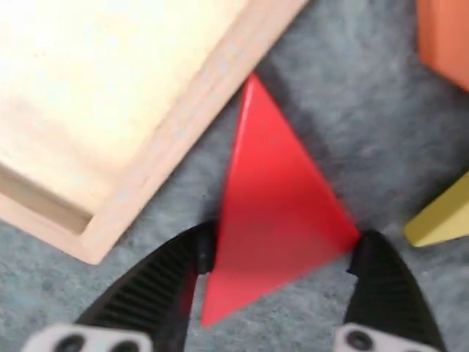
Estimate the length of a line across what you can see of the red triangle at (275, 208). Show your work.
Physical size ≈ 4.6 cm
Edge pixels: (223, 198), (353, 223)
Apparent size = √((353 - 223)² + (223 - 198)²) = 132 px
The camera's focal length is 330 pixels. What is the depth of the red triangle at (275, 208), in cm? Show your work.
Distance from the camera = focal length × physical size / apparent size = 330 × 4.6 / 132 = 11.5 cm
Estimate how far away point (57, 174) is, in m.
0.111
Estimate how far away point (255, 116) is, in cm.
9.3
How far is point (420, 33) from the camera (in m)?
0.089
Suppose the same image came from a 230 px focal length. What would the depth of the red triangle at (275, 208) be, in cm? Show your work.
Distance from the camera = focal length × physical size / apparent size = 230 × 4.6 / 132 = 8.0 cm
